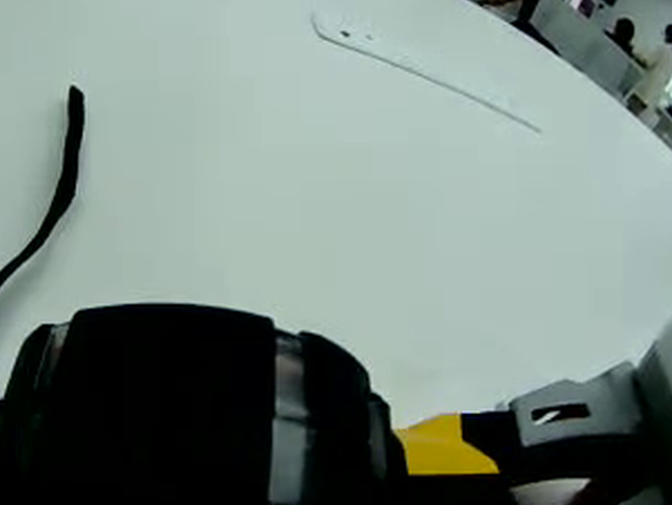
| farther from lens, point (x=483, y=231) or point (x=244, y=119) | point (x=483, y=231) |
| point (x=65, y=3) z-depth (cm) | 26.4 |
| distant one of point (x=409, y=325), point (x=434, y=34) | point (x=434, y=34) |
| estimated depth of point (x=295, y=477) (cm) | 6.5 |
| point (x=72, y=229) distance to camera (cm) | 16.3 |
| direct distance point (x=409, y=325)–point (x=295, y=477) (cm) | 15.7 |
